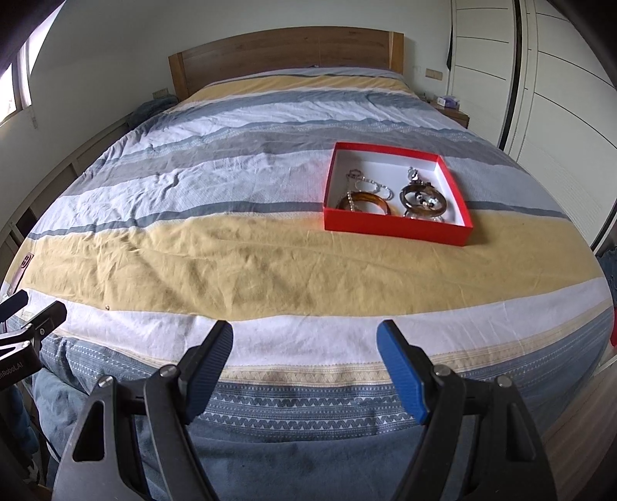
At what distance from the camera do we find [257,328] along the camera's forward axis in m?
0.215

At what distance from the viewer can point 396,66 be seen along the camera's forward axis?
1.276m

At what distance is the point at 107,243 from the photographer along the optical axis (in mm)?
316

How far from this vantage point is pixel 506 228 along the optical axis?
285 millimetres

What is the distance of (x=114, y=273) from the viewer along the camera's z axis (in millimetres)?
269

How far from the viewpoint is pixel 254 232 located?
0.300 m

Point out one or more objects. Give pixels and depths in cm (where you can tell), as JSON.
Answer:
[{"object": "bed", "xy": [231, 270], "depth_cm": 26.2}, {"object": "wardrobe", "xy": [559, 77]}, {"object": "box", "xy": [397, 227], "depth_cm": 27.9}]

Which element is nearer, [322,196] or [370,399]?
[370,399]

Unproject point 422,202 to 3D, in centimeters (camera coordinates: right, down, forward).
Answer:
(18.2, -8.9, 33.0)

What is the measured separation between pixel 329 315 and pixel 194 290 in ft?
0.502

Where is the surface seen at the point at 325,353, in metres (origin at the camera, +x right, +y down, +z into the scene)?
(0.017, 0.081, 0.193)

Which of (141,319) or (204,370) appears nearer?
(204,370)

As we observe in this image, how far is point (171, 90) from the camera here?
55.32 inches

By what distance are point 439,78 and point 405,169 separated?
76.50 inches

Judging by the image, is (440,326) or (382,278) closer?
(440,326)

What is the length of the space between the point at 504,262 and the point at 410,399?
0.992ft

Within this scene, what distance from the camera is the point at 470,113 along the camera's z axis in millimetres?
1237

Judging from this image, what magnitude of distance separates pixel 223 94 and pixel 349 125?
1053 millimetres
